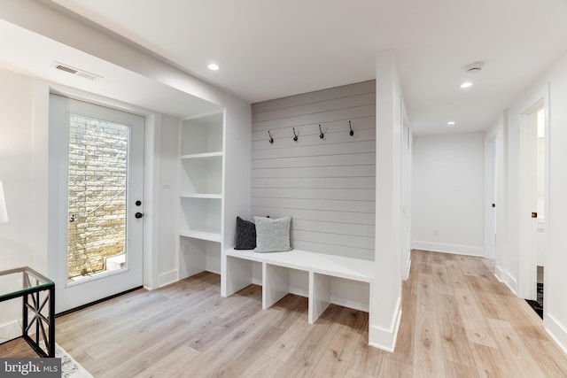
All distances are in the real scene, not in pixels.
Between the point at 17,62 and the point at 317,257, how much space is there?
2.96 metres

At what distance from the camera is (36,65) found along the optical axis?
6.27ft

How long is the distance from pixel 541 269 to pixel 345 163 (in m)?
3.90

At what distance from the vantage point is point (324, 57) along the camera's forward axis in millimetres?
2162

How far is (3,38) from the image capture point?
158cm

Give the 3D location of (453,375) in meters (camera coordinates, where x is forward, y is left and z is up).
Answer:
(1.75, -1.15, -1.26)

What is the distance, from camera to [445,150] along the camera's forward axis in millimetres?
5051

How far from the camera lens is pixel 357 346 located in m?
2.08

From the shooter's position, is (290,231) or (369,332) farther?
(290,231)

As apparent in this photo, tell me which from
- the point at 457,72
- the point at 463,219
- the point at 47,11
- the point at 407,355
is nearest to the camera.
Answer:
the point at 47,11

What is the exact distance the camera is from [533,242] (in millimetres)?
2922

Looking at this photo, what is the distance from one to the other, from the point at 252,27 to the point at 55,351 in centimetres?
271

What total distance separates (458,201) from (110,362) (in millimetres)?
5644

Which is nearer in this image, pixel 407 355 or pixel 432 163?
pixel 407 355

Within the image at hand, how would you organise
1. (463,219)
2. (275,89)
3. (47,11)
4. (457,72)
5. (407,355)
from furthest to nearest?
(463,219) > (275,89) > (457,72) > (407,355) > (47,11)

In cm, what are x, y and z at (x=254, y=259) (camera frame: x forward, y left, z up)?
(276, 31, -76)

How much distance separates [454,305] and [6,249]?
165 inches

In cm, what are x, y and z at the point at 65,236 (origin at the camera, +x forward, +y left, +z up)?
(246, 208, -46)

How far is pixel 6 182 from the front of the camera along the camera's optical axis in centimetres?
202

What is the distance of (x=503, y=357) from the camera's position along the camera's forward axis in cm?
195

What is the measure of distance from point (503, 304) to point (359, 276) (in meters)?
1.95

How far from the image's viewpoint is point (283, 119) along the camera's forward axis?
3.14 m

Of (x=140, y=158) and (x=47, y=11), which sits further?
(x=140, y=158)
